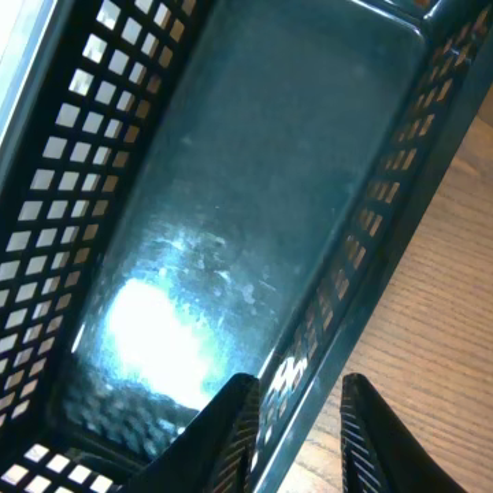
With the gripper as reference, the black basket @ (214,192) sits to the left.
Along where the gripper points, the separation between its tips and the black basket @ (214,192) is 14.1cm.
